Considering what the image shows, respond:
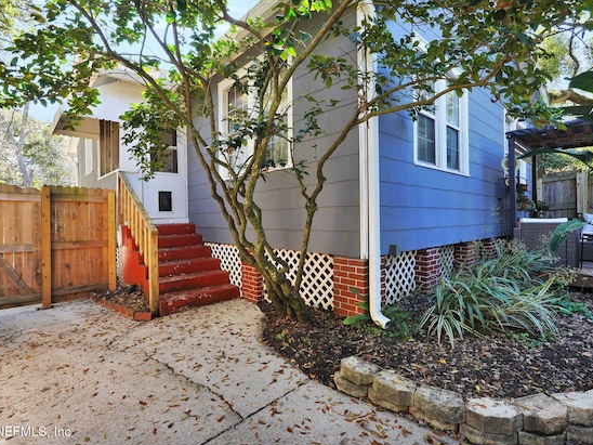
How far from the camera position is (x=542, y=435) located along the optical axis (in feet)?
6.63

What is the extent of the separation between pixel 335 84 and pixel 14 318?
554cm

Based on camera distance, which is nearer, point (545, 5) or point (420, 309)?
point (545, 5)

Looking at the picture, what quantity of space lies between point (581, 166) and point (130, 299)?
18753 mm

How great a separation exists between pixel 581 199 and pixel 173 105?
1045cm

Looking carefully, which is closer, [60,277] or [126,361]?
[126,361]

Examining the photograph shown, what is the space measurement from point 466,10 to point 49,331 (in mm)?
5716

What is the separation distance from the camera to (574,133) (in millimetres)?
6681

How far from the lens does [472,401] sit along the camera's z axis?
2185 mm

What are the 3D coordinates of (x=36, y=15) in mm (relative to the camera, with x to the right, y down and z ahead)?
(-2608, -2071, 3217)

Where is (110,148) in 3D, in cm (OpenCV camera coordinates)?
(-425, -168, 736)

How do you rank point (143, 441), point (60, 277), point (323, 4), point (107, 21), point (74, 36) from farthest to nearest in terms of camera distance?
point (60, 277) → point (107, 21) → point (74, 36) → point (323, 4) → point (143, 441)

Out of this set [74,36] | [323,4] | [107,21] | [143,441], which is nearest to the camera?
[143,441]

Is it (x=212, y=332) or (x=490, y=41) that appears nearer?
(x=490, y=41)

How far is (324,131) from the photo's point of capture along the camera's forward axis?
13.6ft

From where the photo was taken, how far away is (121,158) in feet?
21.2

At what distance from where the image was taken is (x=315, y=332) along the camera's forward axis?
359 centimetres

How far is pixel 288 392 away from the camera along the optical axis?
260cm

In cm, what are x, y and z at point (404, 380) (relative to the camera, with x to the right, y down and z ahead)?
(82, 121, 245)

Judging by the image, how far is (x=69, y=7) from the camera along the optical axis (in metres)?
3.67

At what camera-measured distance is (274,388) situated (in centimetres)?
266

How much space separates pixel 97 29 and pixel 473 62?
12.6 feet

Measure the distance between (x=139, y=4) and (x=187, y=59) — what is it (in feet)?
3.75
